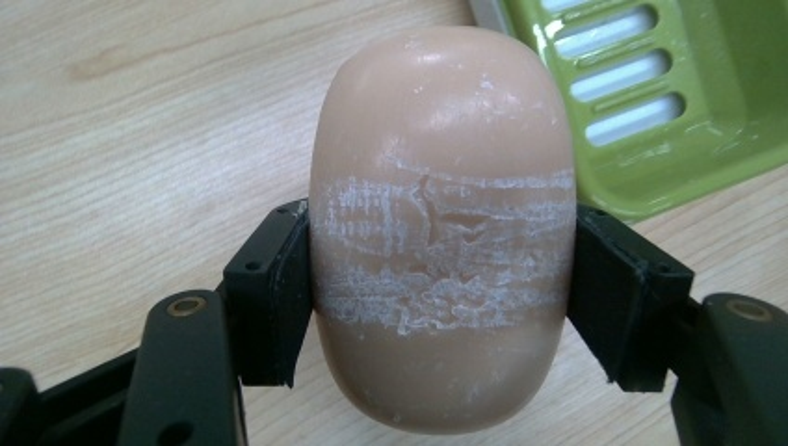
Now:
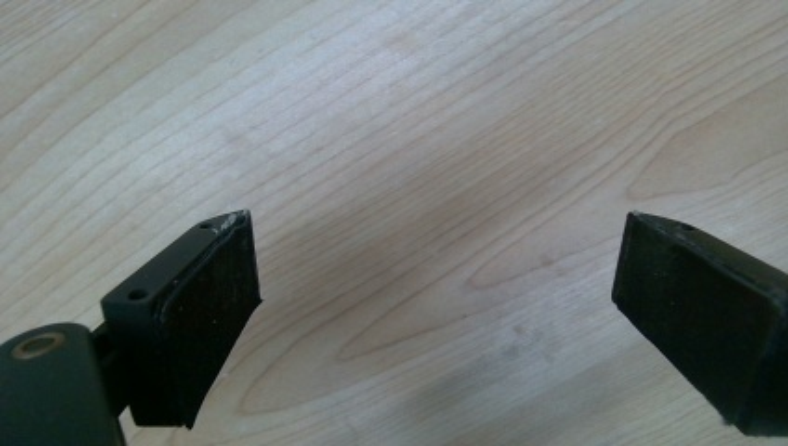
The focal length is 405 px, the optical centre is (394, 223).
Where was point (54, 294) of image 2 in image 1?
out of view
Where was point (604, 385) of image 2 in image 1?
out of view
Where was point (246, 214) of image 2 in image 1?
on the gripper
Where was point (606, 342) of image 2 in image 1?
out of view
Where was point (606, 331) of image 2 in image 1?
out of view
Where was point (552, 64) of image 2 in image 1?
hidden
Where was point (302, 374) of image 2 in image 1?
out of view
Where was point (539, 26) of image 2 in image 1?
hidden
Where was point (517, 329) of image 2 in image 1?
out of view
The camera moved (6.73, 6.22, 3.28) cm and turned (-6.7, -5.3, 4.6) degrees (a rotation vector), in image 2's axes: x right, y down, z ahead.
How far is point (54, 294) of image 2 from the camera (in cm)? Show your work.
In image 1: out of view, so can't triangulate
Depth ≈ 13.2 cm
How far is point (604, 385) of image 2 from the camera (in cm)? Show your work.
In image 1: out of view, so can't triangulate
Depth ≈ 13.8 cm
